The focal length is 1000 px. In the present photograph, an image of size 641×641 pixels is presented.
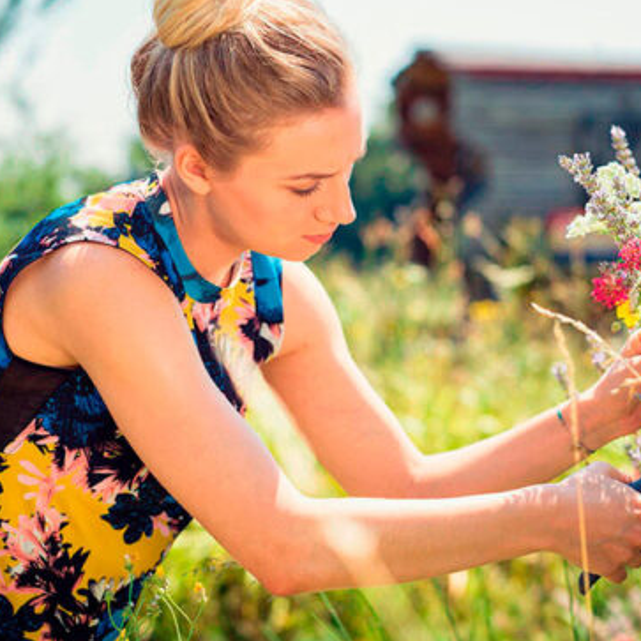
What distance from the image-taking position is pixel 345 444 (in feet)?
5.41

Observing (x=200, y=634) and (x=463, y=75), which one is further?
(x=463, y=75)

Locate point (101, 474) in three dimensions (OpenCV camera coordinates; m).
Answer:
(-0.30, 0.21, 1.41)

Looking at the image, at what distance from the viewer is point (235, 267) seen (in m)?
1.52

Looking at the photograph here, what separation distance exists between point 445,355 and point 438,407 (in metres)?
0.87

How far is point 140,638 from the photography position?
1647mm

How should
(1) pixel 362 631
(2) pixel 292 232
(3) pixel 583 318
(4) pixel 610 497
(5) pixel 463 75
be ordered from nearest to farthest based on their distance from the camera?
(4) pixel 610 497
(2) pixel 292 232
(1) pixel 362 631
(3) pixel 583 318
(5) pixel 463 75

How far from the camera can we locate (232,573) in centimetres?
290

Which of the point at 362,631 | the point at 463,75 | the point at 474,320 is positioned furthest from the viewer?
the point at 463,75

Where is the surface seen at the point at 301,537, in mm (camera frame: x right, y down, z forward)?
(-23, 260, 1213)

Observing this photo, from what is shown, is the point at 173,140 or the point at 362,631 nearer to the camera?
the point at 173,140

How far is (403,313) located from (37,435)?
3884 millimetres

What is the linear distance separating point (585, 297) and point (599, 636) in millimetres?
1888

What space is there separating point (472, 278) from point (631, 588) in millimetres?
6399

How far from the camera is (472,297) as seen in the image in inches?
368

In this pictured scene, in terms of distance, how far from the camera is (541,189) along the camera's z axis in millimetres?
11777

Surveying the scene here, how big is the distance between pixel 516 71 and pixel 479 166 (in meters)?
1.18

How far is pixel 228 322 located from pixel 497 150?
10638 millimetres

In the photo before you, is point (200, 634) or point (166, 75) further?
point (200, 634)

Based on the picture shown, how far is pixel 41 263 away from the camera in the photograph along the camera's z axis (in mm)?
1295

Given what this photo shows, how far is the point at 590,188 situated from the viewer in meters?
1.21

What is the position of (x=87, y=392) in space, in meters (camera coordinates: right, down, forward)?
(-0.31, 0.10, 1.37)

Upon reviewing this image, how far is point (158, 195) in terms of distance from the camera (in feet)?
4.58
